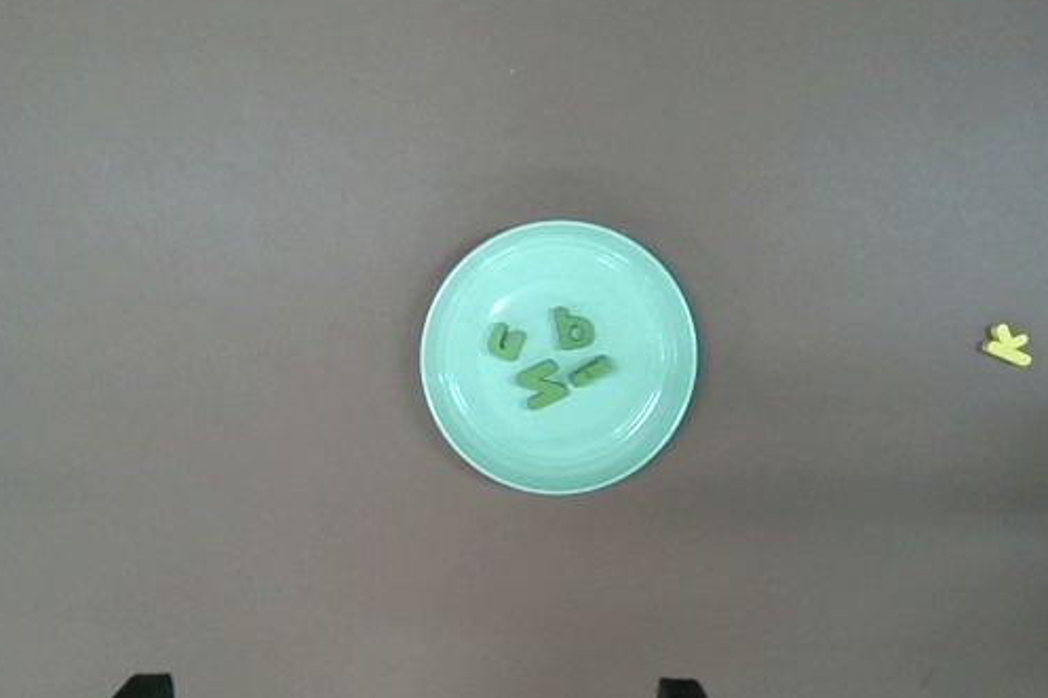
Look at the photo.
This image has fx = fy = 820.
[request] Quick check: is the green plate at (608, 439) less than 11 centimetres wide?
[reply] no
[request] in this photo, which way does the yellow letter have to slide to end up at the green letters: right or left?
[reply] left
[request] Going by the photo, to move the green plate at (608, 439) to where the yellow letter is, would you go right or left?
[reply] right
